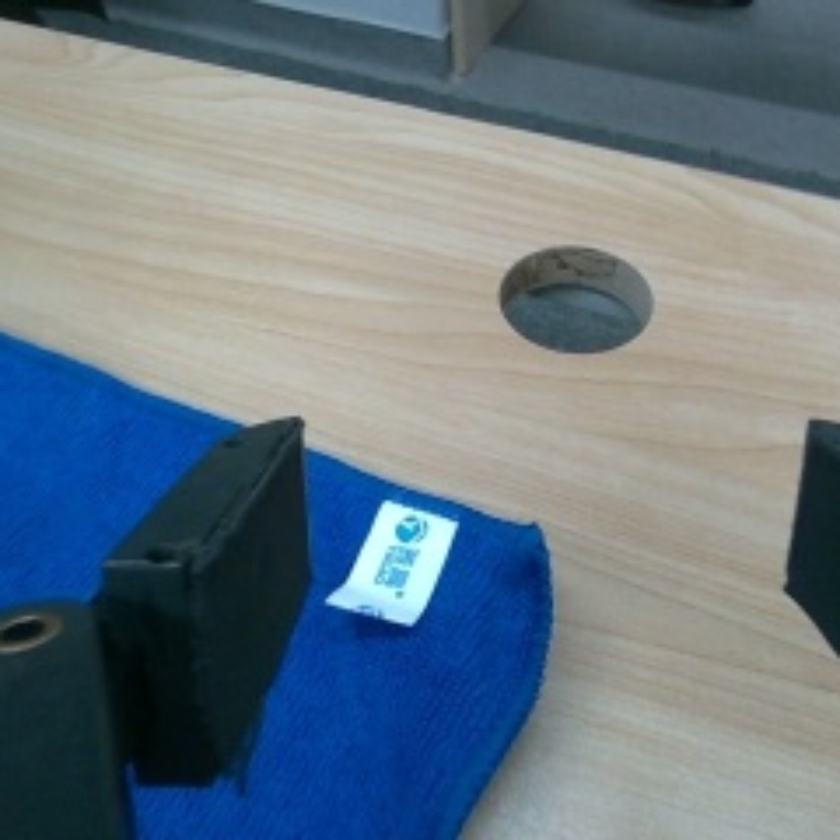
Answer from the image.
Input: Give me the range from the camera to the white tag. Answer in m. Number only.
Output: 0.183
Input: Quick one: is the white tag under 0.01 m wide?
Output: No.
Input: So how long's the white tag, in m? Number only.
Output: 0.029
